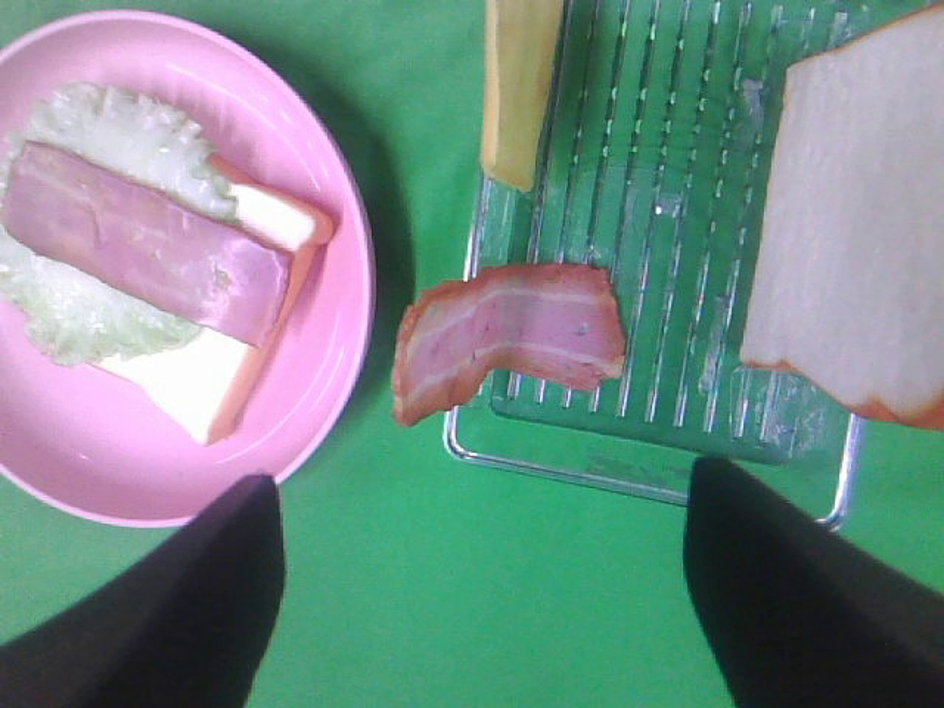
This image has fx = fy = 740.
the bacon strip at (542, 320) approach depth from the gripper tips (centimetres) = 16.9
jaw tips to the plate at (86, 443) forward along the tool axis (centimetres) = 19.6
the bread slice at (847, 295) relative to gripper (centimetres; use signs: + is right and up and forward) = 10.2, 1.0, 8.5
left or right from the gripper to the plate at (86, 443) = left
the bacon strip at (542, 320) left/right of gripper = right
